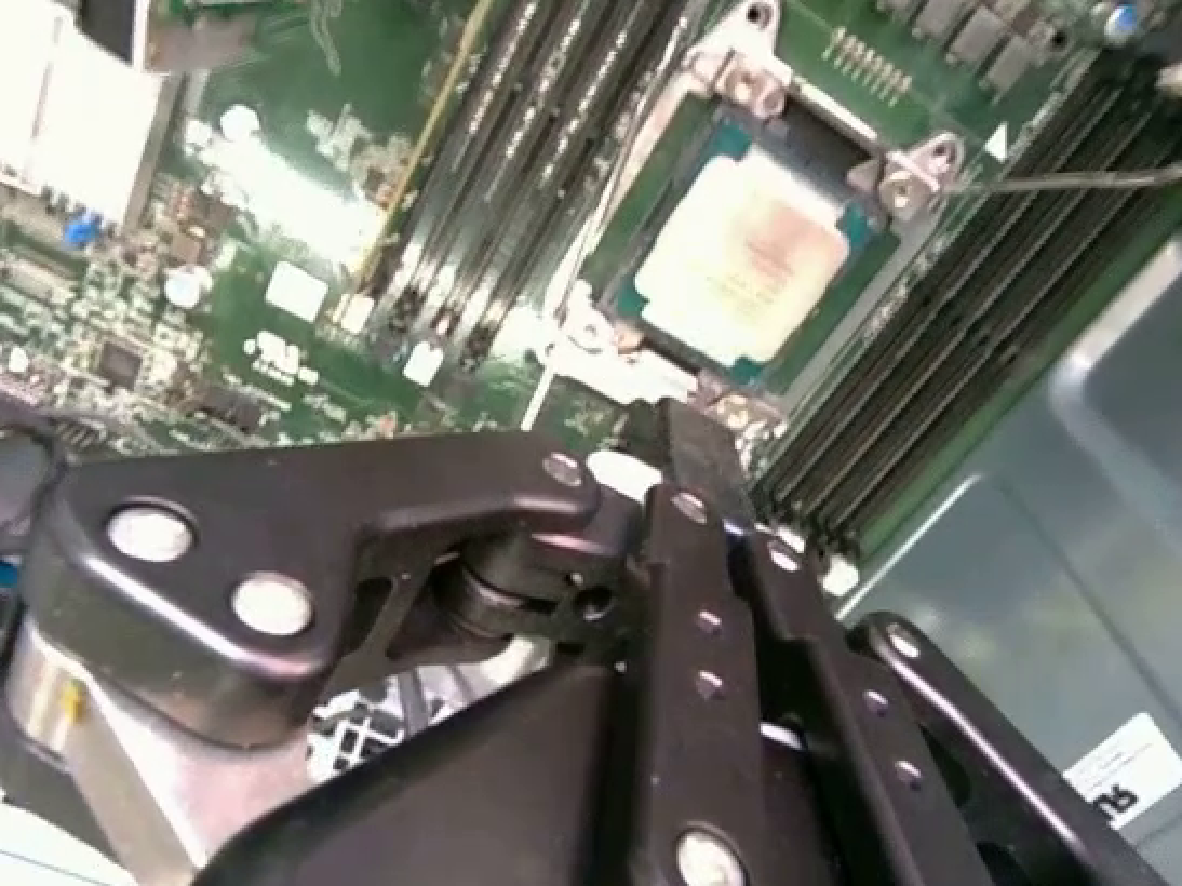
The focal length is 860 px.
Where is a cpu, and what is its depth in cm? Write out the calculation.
Pixel: (759, 245)
Endpoints: (686, 343), (799, 177)
Span in the image = √((799 − 686)² + (343 − 177)²) = 201 px
Actual span ≈ 4.9 cm
Distance = focal length × actual span / span in the image = 860 × 4.9 / 201 = 21.0 cm
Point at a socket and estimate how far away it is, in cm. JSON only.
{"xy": [902, 167], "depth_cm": 20.5}
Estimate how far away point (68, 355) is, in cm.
23.7
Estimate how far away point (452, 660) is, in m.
0.106
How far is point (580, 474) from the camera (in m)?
0.114
